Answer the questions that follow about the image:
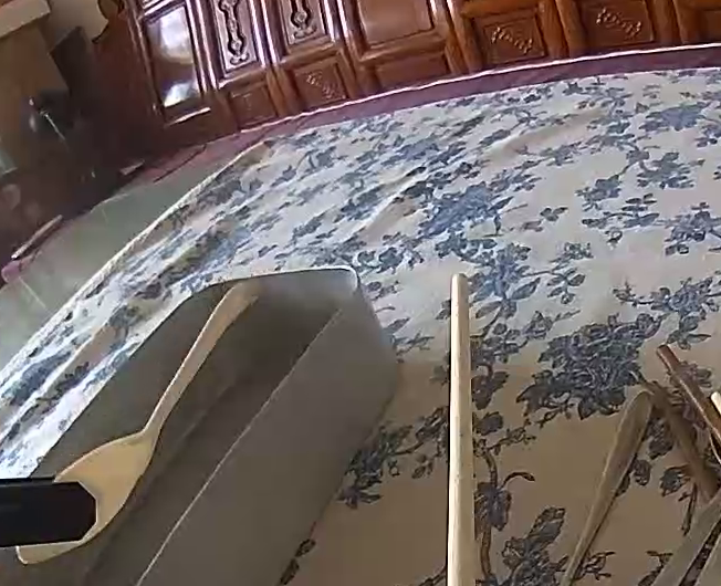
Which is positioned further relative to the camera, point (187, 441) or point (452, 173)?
point (452, 173)

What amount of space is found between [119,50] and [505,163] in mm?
1805

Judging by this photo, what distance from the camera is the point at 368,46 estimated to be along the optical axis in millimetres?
1492

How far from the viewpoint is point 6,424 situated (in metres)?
0.493

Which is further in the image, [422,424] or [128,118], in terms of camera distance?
[128,118]

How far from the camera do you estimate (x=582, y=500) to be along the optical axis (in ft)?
0.706

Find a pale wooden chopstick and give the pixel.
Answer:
(459, 466)

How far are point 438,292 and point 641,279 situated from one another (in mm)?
111

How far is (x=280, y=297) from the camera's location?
0.350 m

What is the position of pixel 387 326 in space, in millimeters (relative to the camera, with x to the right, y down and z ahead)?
(14, 18, 364)

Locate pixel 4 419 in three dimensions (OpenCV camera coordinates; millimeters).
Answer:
(-295, 86, 501)

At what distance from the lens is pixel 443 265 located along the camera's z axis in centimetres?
39.8

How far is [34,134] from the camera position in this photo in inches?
75.23

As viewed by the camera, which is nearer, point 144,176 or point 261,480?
point 261,480

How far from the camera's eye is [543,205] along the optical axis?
0.423 meters

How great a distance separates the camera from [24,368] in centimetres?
56.6

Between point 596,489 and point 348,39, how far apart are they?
4.784ft

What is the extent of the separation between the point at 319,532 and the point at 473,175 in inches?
12.93
